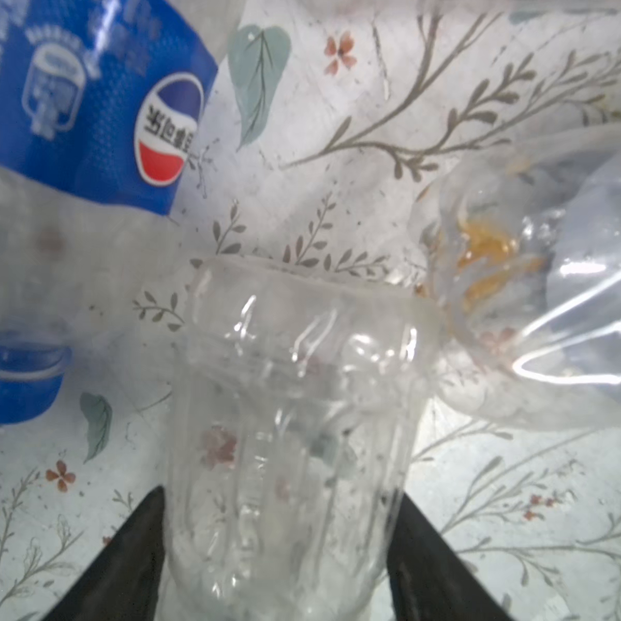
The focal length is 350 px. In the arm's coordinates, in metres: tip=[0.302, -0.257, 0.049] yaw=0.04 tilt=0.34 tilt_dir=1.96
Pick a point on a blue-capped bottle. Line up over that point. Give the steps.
Blue-capped bottle: pixel (64, 95)
Going straight down, the gripper lands at: (282, 440)
Gap right in the image: about -0.037 m
Gap up in the image: about 0.093 m
Image right, in the arm's axes = (cos(yaw), sin(yaw)) = (cos(0.04), sin(0.04)) = (0.999, 0.040)
Image up, in the arm's axes = (-sin(yaw), cos(yaw)) = (-0.040, 0.999)
Move = gap right * image right + gap up * image up = -0.037 * (0.999, 0.040) + 0.093 * (-0.040, 0.999) = (-0.041, 0.091) m
Goal = tip + move = (0.302, -0.257) + (-0.041, 0.091) = (0.261, -0.166) m
Distance to move = sqrt((-0.041)^2 + 0.091^2) = 0.100 m
Already lined up (within 0.02 m)? 0.100 >= 0.02, so no
